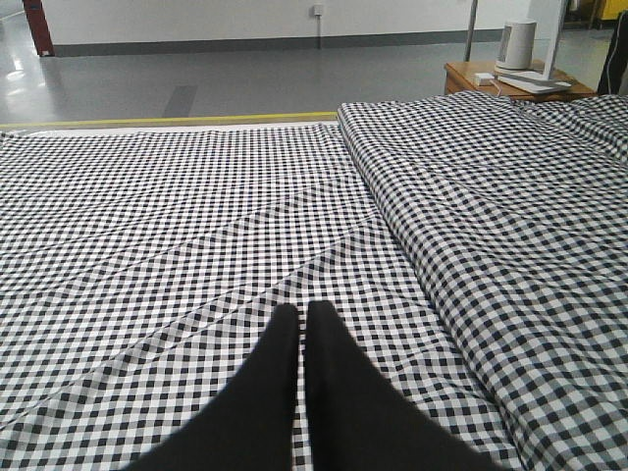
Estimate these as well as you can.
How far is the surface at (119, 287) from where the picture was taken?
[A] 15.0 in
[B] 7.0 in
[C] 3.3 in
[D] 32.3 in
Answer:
[D]
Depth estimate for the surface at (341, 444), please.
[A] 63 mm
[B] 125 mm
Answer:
[A]
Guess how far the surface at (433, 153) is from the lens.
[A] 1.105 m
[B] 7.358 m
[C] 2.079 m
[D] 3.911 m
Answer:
[A]
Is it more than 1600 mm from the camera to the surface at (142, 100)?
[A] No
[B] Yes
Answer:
[B]
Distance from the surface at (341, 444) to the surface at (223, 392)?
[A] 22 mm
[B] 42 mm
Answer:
[A]
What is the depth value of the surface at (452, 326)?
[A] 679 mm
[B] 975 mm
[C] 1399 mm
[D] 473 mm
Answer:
[A]
